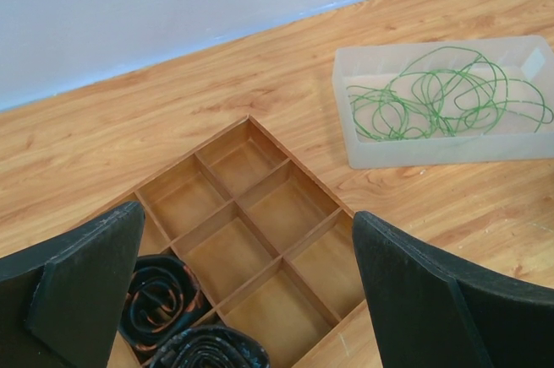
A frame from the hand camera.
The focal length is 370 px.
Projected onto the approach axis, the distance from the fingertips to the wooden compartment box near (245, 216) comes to 0.148 metres.
